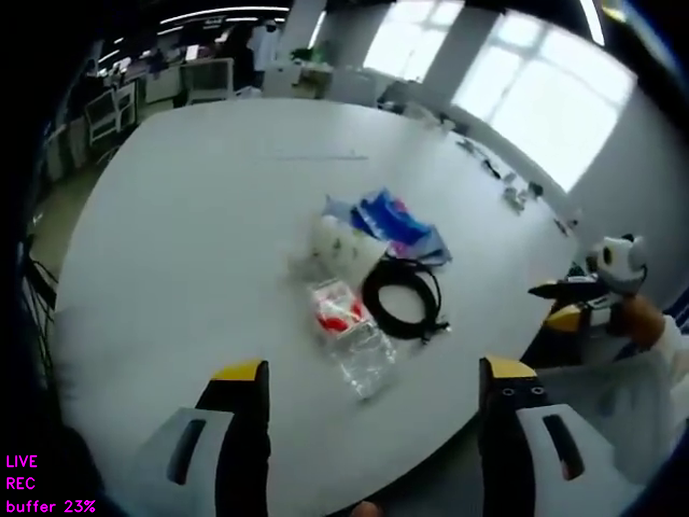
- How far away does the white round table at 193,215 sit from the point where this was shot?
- Approximately 273 mm.
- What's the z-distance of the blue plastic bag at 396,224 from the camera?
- It's 353 mm away.
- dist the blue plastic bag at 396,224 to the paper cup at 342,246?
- Around 133 mm, point to point.
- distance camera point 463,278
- The camera is 386 mm from point 463,278.
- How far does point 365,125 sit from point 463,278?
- My estimate is 683 mm.
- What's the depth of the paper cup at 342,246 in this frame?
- Approximately 250 mm.
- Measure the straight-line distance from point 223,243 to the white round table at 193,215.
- My estimate is 87 mm.
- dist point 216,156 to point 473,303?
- About 585 mm.
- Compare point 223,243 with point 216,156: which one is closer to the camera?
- Point 223,243 is closest.
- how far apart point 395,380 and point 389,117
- Close to 1132 mm.
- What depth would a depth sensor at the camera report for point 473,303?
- The depth is 356 mm.
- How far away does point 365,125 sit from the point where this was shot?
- It's roughly 748 mm from the lens.
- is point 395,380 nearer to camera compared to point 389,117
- Yep.
